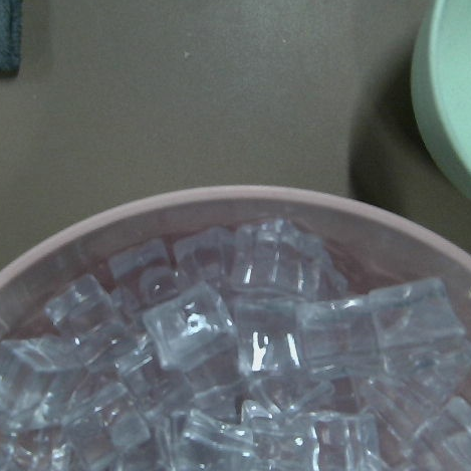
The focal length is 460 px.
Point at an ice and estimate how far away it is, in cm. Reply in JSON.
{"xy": [190, 327], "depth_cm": 15.5}
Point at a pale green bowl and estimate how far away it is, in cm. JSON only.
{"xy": [462, 81], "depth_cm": 21.2}
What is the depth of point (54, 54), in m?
0.22
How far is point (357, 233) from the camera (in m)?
0.14
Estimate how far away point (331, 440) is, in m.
0.17
